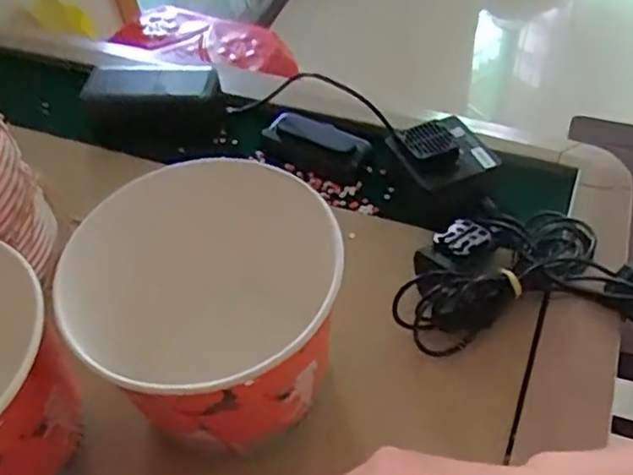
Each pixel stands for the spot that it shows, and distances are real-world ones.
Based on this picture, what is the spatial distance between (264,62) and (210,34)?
125 mm

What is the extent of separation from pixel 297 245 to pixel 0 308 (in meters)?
0.21

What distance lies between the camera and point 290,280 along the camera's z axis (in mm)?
450

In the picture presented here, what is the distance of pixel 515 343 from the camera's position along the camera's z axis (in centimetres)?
48.6

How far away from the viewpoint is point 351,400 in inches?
18.93

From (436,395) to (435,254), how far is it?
103mm

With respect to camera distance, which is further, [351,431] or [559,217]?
[559,217]

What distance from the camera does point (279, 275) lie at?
452 millimetres

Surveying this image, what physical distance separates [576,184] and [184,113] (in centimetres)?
37.2

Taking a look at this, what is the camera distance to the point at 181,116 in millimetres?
663

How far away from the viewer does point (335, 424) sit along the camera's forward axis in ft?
1.56

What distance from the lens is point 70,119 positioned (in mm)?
722

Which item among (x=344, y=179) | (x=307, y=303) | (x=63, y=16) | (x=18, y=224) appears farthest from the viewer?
(x=63, y=16)

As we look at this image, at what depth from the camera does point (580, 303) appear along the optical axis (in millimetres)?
495

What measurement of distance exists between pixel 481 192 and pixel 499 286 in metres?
0.09

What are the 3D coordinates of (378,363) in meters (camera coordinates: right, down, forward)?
(0.045, 0.091, 0.485)

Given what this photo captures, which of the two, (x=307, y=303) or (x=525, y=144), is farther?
(x=525, y=144)

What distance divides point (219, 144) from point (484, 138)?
0.840 feet

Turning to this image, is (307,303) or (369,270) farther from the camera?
(369,270)

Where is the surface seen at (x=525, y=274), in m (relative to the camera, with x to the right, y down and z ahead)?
(0.151, 0.027, 0.487)

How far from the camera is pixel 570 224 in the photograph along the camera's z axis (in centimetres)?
52.8

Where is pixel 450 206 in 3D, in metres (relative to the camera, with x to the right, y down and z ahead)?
(0.112, -0.026, 0.564)

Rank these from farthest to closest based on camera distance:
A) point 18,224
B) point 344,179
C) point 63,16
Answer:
point 63,16
point 344,179
point 18,224
